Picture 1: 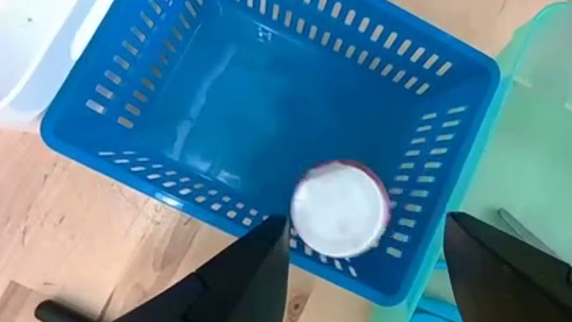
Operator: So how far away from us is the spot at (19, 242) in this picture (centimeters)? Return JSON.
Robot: {"estimate_cm": 22.3}
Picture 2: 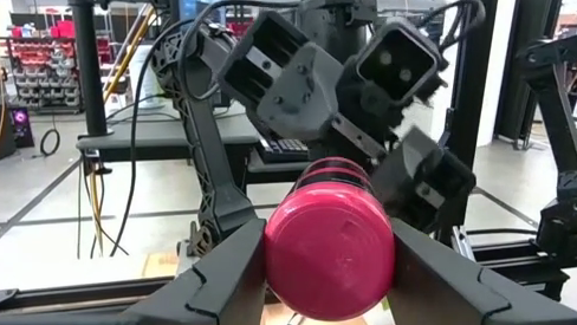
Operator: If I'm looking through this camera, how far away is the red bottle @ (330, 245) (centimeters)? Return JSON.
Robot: {"estimate_cm": 8.9}
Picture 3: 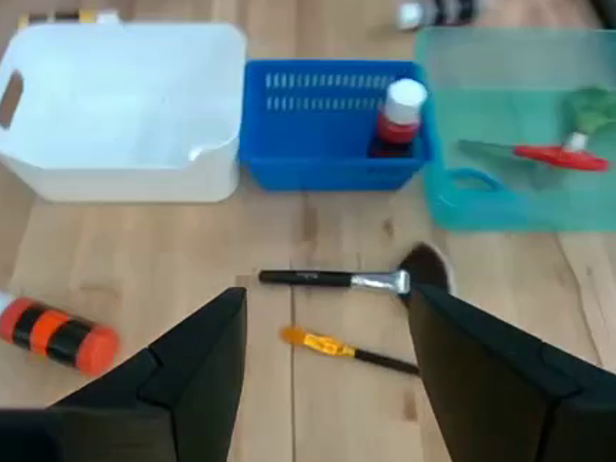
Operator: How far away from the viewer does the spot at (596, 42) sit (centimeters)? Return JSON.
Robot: {"estimate_cm": 44.6}
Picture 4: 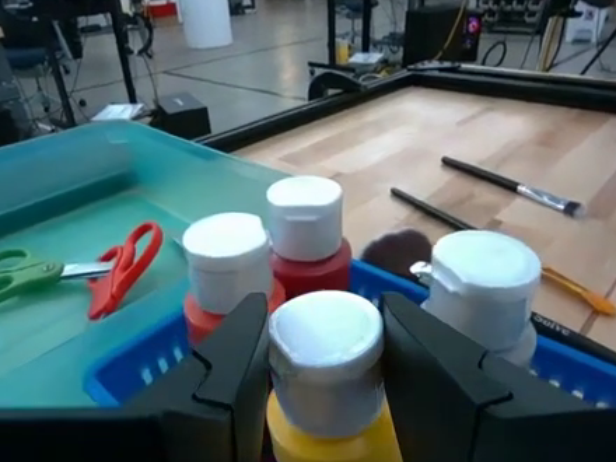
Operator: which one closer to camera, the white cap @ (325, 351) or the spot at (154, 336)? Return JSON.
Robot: {"estimate": "white cap @ (325, 351)"}
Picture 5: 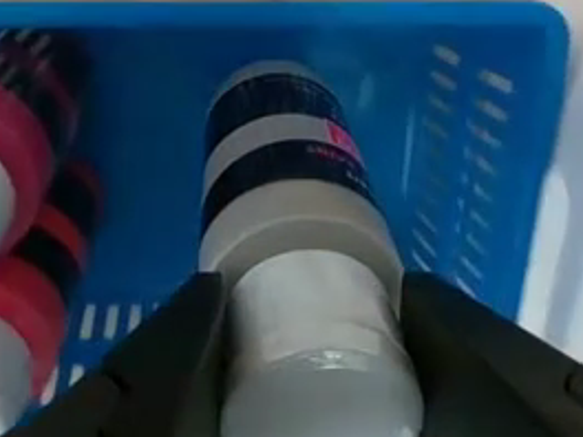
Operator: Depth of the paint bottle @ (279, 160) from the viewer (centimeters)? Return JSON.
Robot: {"estimate_cm": 12.2}
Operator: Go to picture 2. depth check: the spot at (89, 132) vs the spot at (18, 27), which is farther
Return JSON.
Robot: {"estimate": "spot at (18, 27)"}
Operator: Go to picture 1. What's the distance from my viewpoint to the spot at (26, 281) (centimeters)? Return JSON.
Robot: {"estimate_cm": 22.1}
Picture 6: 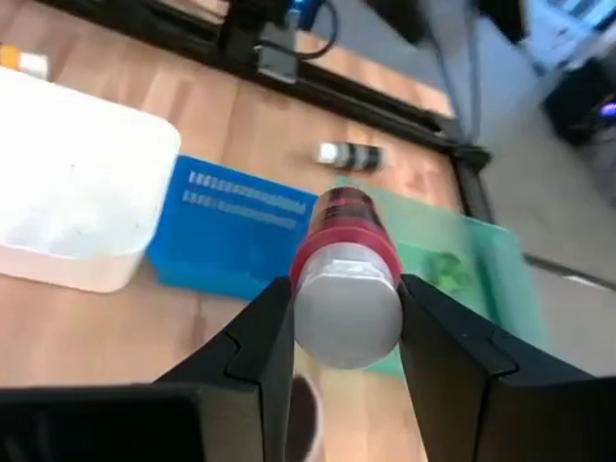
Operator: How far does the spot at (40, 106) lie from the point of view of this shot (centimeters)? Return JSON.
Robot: {"estimate_cm": 34.3}
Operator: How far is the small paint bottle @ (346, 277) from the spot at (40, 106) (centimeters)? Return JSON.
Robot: {"estimate_cm": 35.4}
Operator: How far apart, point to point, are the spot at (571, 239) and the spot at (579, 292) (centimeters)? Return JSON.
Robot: {"estimate_cm": 40.5}
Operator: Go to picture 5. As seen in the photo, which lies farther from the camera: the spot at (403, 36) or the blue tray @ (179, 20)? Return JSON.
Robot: {"estimate": "spot at (403, 36)"}
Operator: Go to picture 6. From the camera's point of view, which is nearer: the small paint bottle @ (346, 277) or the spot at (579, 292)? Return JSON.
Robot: {"estimate": "small paint bottle @ (346, 277)"}
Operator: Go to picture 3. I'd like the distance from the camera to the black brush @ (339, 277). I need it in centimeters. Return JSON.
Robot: {"estimate_cm": 36.5}
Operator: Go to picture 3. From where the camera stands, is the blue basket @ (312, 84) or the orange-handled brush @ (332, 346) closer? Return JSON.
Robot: {"estimate": "orange-handled brush"}
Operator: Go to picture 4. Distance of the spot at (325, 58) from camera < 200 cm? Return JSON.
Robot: {"estimate": false}
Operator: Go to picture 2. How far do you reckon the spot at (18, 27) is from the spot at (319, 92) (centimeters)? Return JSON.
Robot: {"estimate_cm": 589.2}
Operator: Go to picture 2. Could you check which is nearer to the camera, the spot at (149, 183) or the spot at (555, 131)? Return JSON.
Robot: {"estimate": "spot at (555, 131)"}
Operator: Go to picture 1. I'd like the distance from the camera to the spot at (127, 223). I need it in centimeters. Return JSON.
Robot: {"estimate_cm": 22.5}
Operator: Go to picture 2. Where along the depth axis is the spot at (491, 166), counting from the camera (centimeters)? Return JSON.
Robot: {"estimate_cm": 374.7}
